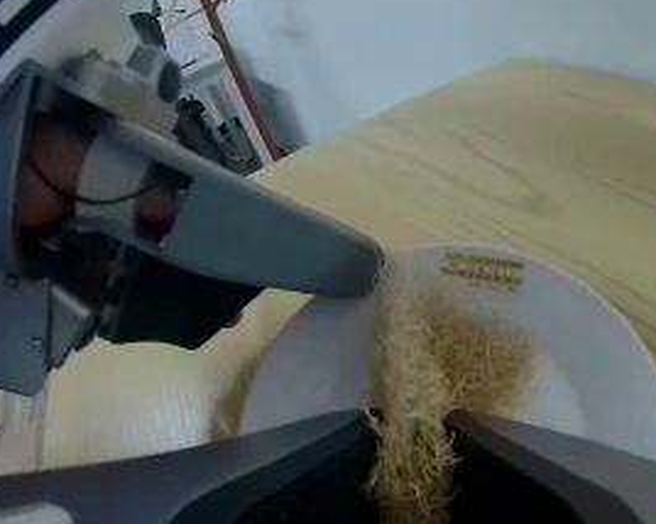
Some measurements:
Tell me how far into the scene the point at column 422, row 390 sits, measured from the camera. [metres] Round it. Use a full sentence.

The z-distance from the camera to the point at column 422, row 390 is 0.10 m.

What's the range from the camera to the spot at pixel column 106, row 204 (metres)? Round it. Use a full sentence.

The image puts the spot at pixel column 106, row 204 at a depth of 0.11 m.

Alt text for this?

Grey grippers handle tan, stringy material over a white plate on a wooden table.

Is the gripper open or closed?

The gripper at the bottom is partly open, with its jaws on either side of some stringy material.

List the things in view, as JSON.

["white plate", "tan stringy material", "wooden table", "grey gripper jaws", "second grey gripper device", "pale wall"]

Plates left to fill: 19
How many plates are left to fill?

19 plates

